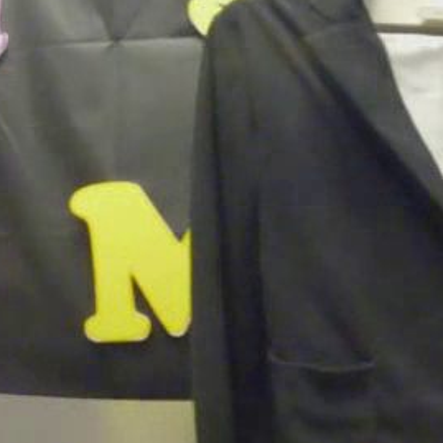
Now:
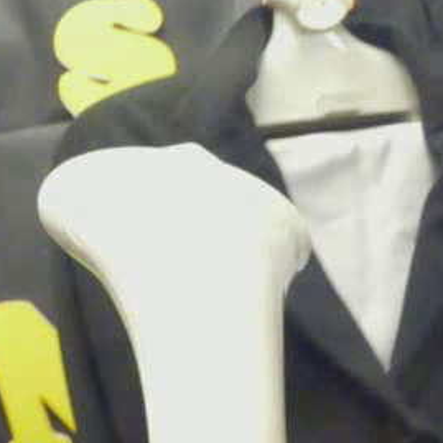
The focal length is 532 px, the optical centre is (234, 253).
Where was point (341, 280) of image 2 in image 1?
[426, 135]
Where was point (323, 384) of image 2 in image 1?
[399, 198]
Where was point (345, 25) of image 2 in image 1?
out of view
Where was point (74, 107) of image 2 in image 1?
[202, 23]
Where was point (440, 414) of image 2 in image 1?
out of view
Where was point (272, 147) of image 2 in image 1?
[380, 35]
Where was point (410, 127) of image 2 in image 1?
out of view
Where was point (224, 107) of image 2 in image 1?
out of view
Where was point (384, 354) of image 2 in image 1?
out of view
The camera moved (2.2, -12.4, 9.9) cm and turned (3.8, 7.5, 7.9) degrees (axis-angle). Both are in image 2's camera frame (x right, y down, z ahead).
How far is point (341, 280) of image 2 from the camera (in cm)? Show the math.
Same point in image 1: (426, 135)
Lens distortion: too large to triangulate
Depth by eye ≈ 35.1 cm
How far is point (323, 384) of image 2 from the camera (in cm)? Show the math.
Same point in image 1: (399, 198)
Lens distortion: too large to triangulate
Depth by eye ≈ 33.4 cm
